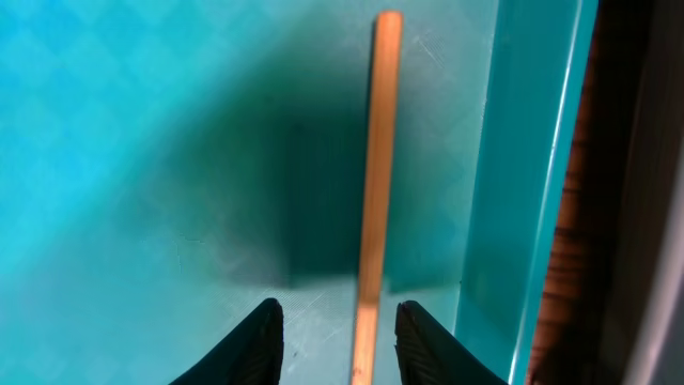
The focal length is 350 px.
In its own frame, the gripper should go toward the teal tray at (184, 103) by 4.3 cm to the left and 5.3 cm up.
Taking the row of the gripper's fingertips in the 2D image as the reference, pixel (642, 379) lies below it.
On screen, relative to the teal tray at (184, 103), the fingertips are lower.
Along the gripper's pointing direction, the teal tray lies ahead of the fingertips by 2.6 cm.
